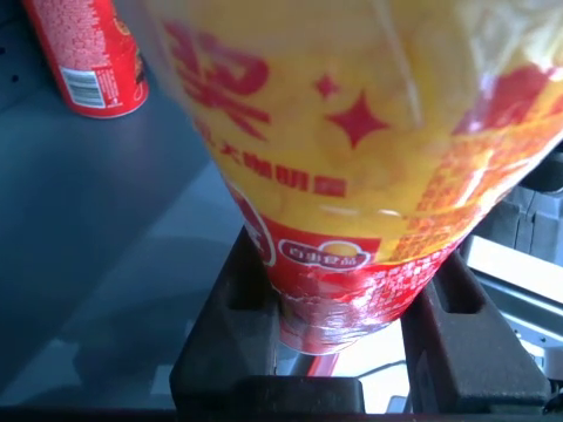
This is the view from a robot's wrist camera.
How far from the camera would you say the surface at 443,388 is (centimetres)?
approx. 7 cm
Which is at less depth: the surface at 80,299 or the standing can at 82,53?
the surface at 80,299
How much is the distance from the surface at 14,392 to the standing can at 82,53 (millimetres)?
approx. 210 mm
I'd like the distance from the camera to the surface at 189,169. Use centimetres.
approx. 29 cm
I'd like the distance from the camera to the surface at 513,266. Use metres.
approx. 0.42 m
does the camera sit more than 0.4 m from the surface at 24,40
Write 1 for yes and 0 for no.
0
